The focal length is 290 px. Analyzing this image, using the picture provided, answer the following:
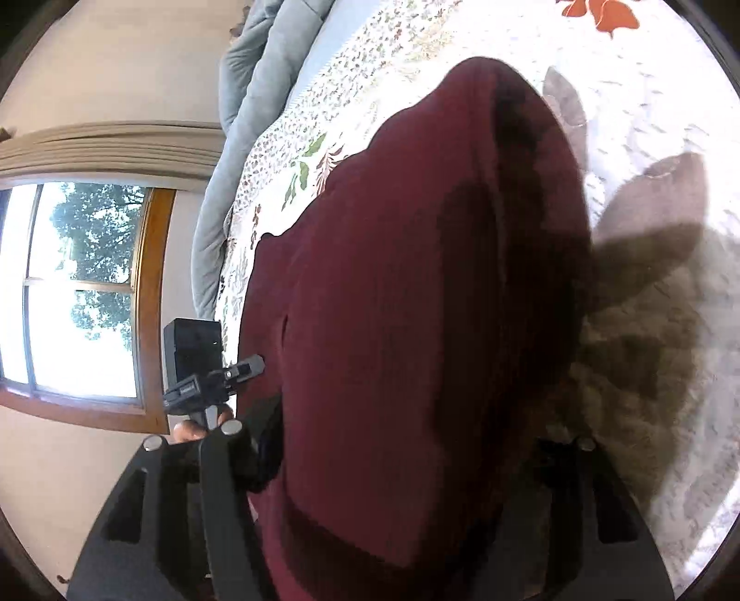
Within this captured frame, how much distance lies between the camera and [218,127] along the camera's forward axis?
1.172 metres

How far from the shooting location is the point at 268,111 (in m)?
0.552

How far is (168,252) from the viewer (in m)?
1.256

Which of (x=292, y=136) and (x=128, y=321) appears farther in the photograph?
(x=128, y=321)

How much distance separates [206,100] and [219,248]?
1204 mm

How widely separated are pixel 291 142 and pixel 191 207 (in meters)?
1.266

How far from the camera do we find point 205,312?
0.963 metres

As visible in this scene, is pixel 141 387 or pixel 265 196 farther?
pixel 141 387

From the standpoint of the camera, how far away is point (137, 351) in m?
1.216

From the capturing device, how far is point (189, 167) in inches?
45.17

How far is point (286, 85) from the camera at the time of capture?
0.519 meters

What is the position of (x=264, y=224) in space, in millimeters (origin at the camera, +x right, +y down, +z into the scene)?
(-186, -136, 456)

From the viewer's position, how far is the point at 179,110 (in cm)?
106.9

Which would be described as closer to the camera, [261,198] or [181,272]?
[261,198]

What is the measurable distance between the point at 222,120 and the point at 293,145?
0.778m

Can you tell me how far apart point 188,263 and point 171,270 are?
111 mm

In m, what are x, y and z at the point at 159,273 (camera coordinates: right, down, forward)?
(-1.177, -0.164, 1.247)

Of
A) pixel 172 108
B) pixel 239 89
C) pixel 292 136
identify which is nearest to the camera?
pixel 292 136

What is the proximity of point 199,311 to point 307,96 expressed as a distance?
896 mm

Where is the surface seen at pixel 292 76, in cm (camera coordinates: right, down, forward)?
(-19.1, -55.1, 50.6)

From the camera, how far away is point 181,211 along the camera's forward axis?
4.117 ft

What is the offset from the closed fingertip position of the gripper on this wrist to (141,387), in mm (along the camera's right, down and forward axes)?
(-1385, 468, 1106)

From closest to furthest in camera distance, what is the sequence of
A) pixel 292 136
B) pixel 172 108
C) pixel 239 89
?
1. pixel 292 136
2. pixel 239 89
3. pixel 172 108

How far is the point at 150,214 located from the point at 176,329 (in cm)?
136.0

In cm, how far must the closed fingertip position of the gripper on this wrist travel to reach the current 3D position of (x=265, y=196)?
45.8

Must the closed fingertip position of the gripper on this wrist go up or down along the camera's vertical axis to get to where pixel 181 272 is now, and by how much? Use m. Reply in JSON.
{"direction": "up", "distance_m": 0.211}
